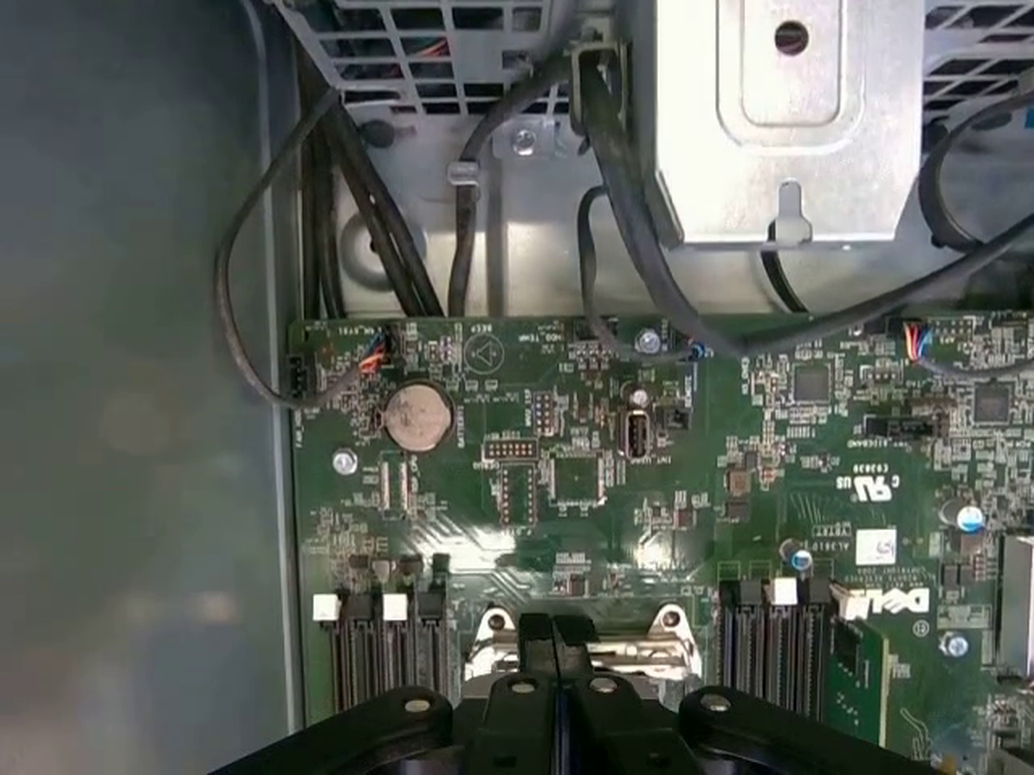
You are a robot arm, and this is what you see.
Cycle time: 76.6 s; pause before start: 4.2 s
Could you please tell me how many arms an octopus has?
Eight arms
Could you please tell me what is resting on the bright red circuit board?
The circuit board is actually green rather than red, and it carries components such as chips, connectors and memory slots.
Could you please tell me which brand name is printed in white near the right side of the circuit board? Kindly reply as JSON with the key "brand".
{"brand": "DELL"}
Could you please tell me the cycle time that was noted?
The cycle time noted was 76.6 s.
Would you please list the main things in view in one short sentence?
I can see a circuit board, dark cables, memory slots, a round battery, a metal chassis and a black gripper.
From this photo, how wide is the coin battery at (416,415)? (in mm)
21 mm.
